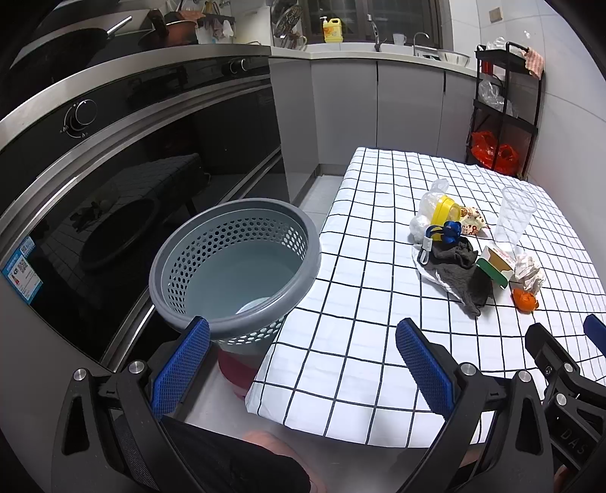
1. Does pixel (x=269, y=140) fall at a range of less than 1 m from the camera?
yes
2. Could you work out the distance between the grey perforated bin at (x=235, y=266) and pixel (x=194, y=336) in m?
0.405 m
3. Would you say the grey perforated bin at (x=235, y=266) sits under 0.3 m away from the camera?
no
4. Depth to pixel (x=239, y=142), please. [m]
0.593 m
